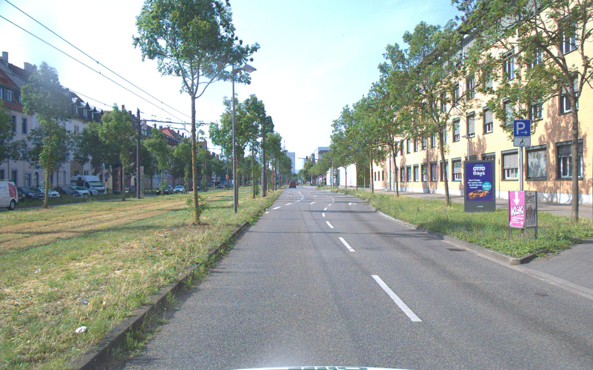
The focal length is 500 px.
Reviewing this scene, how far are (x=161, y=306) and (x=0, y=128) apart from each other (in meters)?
42.7

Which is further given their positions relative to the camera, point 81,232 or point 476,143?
point 476,143

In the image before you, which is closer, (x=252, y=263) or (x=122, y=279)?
(x=122, y=279)

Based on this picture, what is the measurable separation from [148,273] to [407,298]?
12.7 feet

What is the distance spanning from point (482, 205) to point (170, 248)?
55.6 feet

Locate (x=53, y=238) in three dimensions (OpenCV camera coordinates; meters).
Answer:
(-7.20, 1.57, 14.52)

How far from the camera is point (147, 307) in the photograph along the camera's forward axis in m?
5.57

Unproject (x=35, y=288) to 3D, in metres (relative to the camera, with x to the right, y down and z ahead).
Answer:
(-3.85, 1.46, 7.21)

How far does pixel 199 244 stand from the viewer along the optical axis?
11.1 metres

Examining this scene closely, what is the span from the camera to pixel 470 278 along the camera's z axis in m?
8.45

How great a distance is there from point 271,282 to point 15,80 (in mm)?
71938

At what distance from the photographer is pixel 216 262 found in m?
9.65

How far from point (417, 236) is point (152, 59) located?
32.3ft

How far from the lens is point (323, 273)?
8641 mm

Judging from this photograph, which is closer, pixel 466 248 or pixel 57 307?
pixel 57 307

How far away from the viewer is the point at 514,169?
35047 millimetres

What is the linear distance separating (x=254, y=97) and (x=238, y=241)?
97.8ft

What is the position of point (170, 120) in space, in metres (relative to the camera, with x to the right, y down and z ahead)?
(-12.48, -5.63, 47.55)

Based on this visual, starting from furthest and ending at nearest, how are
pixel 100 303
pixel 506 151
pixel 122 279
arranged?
pixel 506 151
pixel 122 279
pixel 100 303

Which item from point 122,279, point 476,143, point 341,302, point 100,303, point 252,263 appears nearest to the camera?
point 100,303

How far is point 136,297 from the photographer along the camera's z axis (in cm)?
603

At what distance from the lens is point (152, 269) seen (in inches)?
308

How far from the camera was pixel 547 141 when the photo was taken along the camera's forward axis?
98.2 ft
